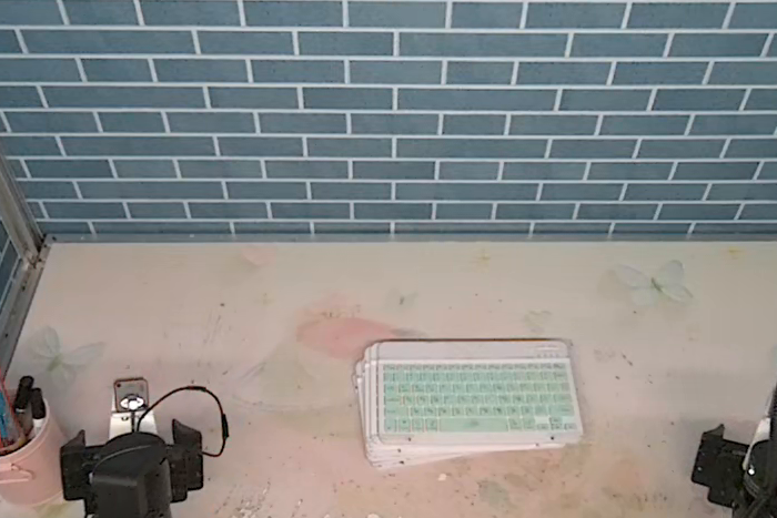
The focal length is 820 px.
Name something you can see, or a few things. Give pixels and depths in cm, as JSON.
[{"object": "white key keyboard", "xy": [382, 456], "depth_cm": 98.6}]
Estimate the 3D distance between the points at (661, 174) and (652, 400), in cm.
34.5
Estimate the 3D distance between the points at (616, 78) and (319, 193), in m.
0.446
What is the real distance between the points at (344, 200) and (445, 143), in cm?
18.0
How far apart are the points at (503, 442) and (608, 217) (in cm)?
45.3
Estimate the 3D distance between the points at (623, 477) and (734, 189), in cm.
49.6
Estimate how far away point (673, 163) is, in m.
1.175
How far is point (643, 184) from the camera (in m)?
1.198
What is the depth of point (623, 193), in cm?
121.6
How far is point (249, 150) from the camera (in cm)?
114.9
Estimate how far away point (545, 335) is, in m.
1.130
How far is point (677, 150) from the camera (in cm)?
114.6
